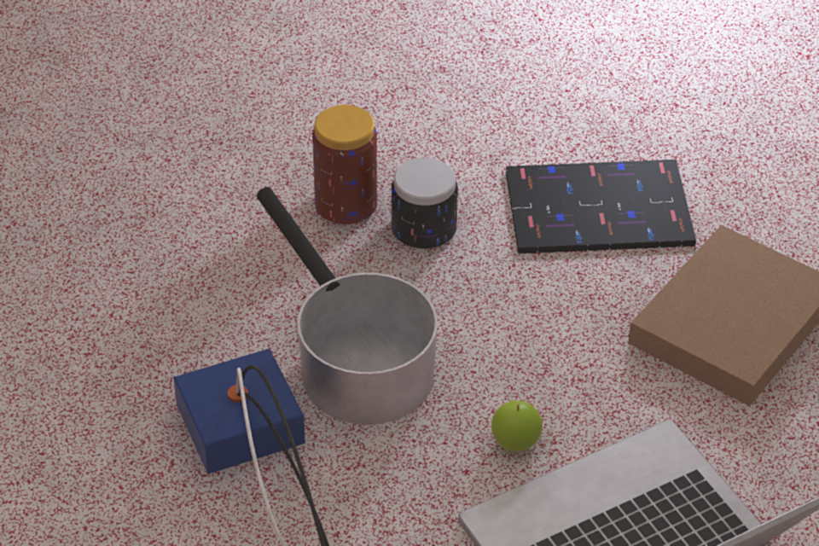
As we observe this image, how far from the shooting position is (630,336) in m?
2.450

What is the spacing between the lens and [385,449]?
91.98 inches

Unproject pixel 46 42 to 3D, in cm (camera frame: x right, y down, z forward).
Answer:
(-54.1, -34.4, 289.1)

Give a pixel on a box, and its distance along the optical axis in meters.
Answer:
(731, 315), 2.445 meters

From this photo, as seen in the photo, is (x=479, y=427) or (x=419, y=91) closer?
(x=479, y=427)

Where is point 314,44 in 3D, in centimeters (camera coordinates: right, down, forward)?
(-14.2, -34.0, 289.1)

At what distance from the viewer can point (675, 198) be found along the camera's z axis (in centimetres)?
264.0

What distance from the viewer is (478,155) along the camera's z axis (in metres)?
2.716

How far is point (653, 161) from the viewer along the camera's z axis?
106.02 inches

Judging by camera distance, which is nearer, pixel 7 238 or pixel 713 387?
pixel 713 387

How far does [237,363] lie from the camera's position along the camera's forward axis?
2.359 metres

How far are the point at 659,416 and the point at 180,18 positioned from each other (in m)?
1.026

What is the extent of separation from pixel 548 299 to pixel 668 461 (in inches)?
12.10

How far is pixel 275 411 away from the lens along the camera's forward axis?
2.305 m

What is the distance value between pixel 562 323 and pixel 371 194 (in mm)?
318

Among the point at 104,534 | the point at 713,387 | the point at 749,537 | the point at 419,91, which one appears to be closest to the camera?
the point at 749,537

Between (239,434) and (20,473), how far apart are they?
0.881 feet

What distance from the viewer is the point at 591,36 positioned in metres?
2.910
